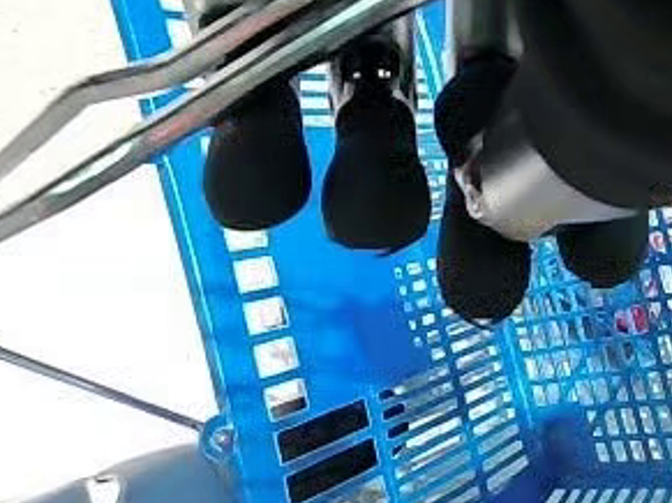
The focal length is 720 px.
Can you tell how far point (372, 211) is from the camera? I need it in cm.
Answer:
approx. 13.0 centimetres
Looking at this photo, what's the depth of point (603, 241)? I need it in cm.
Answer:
approx. 12.6 centimetres
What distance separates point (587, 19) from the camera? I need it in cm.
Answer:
approx. 6.1 centimetres
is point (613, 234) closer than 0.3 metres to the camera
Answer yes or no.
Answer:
yes
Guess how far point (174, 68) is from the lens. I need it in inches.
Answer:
approx. 4.3 inches
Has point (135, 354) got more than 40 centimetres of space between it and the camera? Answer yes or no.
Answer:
yes
